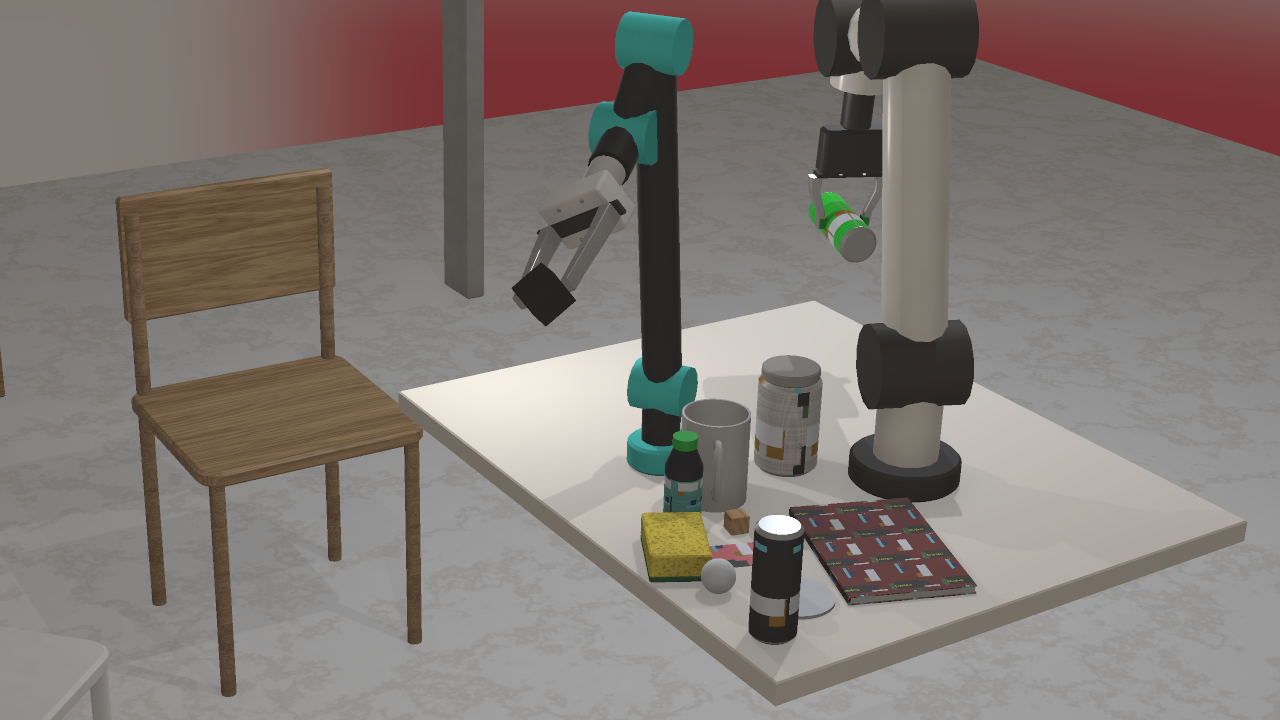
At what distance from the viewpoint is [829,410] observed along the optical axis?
2.655m

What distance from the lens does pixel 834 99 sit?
762.2 cm

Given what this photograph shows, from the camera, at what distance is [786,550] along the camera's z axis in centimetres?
203.2

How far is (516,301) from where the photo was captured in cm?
207.1

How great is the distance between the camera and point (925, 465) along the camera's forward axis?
2.419 metres

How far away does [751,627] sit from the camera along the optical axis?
208.5cm

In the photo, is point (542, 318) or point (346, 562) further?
point (346, 562)

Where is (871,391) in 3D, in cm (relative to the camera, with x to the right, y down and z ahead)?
(28.6, 3.9, 238.9)

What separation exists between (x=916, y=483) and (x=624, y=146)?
56.8cm

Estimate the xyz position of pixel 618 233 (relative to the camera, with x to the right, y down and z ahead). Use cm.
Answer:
(-6.7, -39.6, 604.9)

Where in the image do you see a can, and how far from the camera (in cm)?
[845, 229], 262.0 cm

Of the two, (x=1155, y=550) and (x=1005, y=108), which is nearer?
(x=1155, y=550)

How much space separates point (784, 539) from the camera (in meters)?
2.026

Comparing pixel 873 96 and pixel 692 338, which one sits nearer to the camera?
pixel 873 96

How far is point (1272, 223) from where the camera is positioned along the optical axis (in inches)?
249.94

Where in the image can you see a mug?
(721, 450)

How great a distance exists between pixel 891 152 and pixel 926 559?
49.2 centimetres

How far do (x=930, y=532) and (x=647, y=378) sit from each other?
400 millimetres

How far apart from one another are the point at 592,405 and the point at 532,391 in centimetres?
9.4
